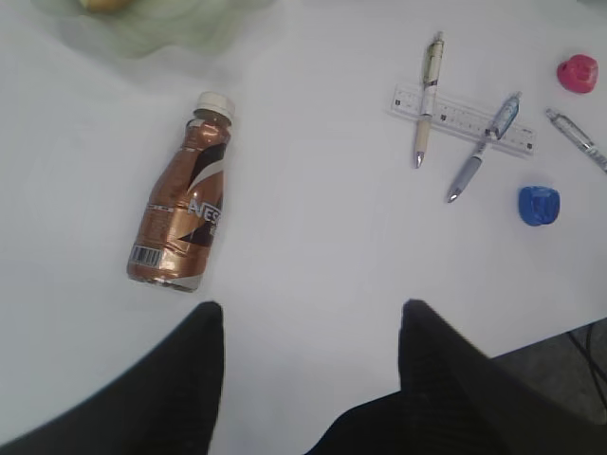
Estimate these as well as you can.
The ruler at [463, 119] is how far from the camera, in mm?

478

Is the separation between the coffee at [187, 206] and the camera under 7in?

No.

